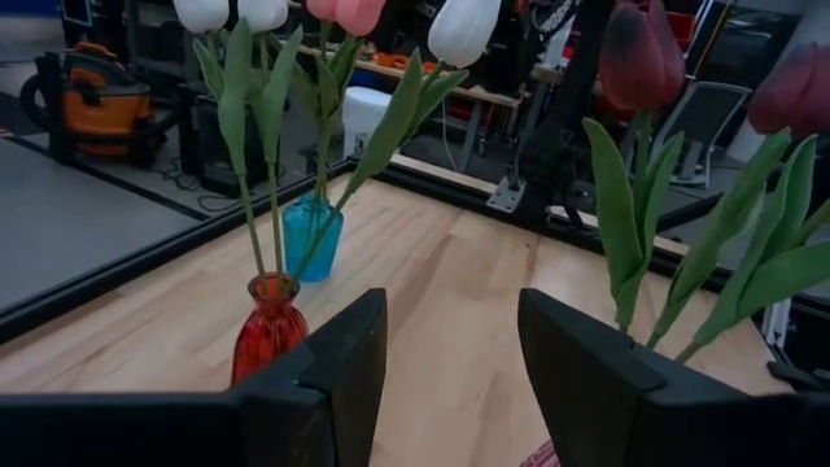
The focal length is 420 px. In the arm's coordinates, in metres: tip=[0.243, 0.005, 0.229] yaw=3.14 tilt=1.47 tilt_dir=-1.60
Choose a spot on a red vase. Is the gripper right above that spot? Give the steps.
Red vase: pixel (270, 334)
Spot straight below the gripper: below the image
Offset right in the image ≈ -0.086 m
Offset up in the image ≈ 0.167 m
Image right, in the arm's axes = (cos(yaw), sin(yaw)) = (cos(3.14), sin(3.14)) = (-1.000, 0.002)
Image up, in the arm's axes = (-sin(yaw), cos(yaw)) = (-0.002, -1.000)
Move = offset right × image right + offset up × image up = -0.086 × (-1.000, 0.002) + 0.167 × (-0.002, -1.000) = (0.086, -0.167) m
Target = tip + move = (0.243, 0.005) + (0.086, -0.167) = (0.329, -0.162) m
Distance to move = √(0.086² + (-0.167)²) = 0.188 m
Lined up (within 0.02 m)? 0.188 ≥ 0.02, so no
